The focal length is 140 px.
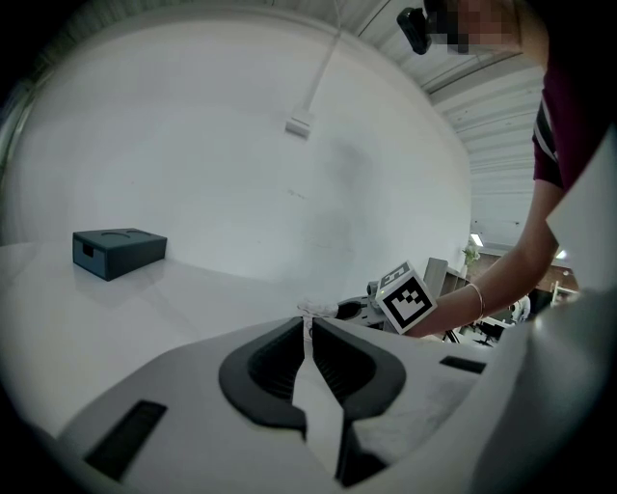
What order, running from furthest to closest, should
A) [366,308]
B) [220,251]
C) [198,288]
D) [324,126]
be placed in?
[324,126] > [220,251] > [198,288] > [366,308]

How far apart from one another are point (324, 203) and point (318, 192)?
0.044 metres

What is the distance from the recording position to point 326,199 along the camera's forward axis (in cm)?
51.8

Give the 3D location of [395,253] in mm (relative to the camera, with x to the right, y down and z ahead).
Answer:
(446, 33, 676)

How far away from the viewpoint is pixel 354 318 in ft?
0.678

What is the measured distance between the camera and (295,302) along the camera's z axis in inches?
15.39

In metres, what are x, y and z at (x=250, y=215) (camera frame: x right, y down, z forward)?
(-0.184, -0.099, 0.440)

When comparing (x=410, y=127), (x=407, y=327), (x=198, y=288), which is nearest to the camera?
(x=407, y=327)

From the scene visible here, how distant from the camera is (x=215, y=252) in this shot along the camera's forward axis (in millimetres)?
417

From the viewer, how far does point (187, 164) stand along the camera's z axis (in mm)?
351

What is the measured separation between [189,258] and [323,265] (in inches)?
18.29

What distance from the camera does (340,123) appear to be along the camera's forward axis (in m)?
0.502

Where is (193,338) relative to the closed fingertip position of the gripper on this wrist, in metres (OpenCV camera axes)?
(-0.172, 0.077, 0.046)

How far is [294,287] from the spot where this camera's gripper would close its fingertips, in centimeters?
41.8

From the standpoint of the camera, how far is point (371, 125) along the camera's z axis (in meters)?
0.554

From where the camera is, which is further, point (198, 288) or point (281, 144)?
point (281, 144)

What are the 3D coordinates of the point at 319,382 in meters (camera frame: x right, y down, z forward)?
(0.016, 0.183, 0.153)

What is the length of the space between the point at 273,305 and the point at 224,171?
0.427m

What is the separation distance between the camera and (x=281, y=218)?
47.4 cm

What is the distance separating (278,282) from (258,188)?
12.62 inches

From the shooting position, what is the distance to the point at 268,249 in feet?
1.545

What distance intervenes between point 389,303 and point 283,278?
0.384 metres

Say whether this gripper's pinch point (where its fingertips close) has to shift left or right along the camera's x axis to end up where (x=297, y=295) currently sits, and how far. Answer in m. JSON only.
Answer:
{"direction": "left", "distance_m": 0.041}

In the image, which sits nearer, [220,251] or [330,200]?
[220,251]

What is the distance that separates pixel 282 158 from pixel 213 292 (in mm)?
456

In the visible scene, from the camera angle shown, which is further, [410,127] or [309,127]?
[410,127]

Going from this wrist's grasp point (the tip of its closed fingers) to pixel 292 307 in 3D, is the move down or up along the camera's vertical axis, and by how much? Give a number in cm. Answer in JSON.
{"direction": "down", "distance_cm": 10.2}
